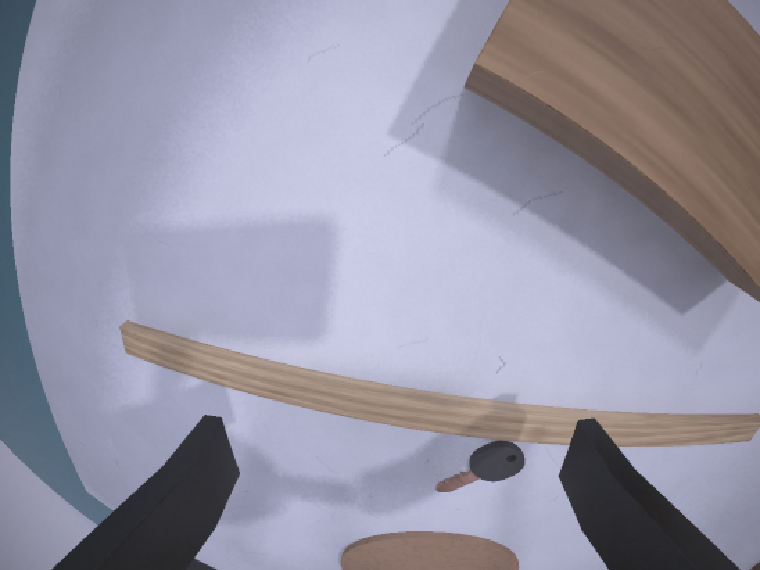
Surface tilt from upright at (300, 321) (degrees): 90 degrees
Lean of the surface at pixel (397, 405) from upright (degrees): 90 degrees
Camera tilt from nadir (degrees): 24 degrees
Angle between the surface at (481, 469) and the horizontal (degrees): 1 degree
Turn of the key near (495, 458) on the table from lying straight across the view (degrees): 42 degrees
